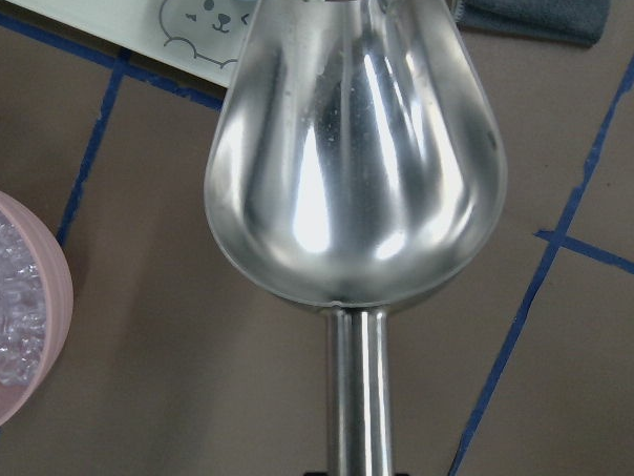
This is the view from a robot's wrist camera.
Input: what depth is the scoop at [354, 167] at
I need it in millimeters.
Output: 145mm
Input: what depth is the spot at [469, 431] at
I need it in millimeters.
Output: 430mm
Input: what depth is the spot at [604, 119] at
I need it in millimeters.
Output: 401mm
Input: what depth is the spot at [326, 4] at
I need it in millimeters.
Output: 160mm
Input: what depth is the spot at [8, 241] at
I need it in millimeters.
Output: 351mm
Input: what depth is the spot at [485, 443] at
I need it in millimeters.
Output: 431mm
